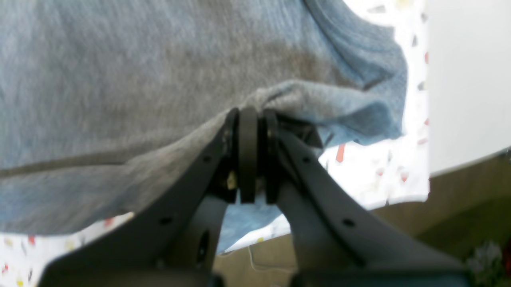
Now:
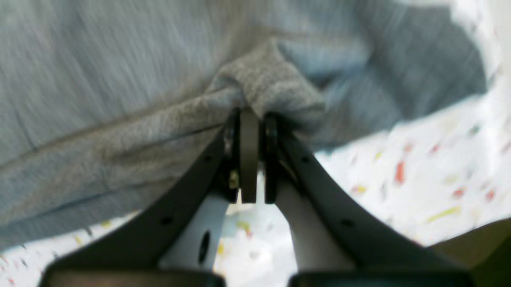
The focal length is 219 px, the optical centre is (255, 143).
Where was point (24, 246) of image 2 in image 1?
out of view
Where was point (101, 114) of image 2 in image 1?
[71, 66]
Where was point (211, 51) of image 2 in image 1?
[193, 22]
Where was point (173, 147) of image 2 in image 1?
[147, 108]
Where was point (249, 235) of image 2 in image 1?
hidden
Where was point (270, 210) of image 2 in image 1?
hidden
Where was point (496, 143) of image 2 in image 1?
[411, 138]
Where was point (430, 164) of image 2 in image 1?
[363, 149]
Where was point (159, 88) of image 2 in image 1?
[137, 49]
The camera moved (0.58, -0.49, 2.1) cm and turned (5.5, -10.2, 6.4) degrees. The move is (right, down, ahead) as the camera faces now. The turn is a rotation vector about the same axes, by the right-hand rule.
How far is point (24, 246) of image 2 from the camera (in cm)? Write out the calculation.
Same point in image 1: out of view, so can't triangulate
Depth ~ 18.6 cm
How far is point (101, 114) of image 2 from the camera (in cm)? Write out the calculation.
Same point in image 1: (71, 66)
Lens distortion: small
Corrected for the turn = (71, 66) rotated by (-5.5, 10.2, -6.4) degrees = (127, 112)
Parallax in x = 127 - 101 = 26 px
Pixels from centre = 127 - 255 = -128 px
Depth = (focal length * move right - pixels from centre * move ahead) / parallax = (219 * 0.58 - (-128) * 2.1) / 26 = (127.02 - (-268.8)) / 26 = 395.82 / 26 = 15.2 cm
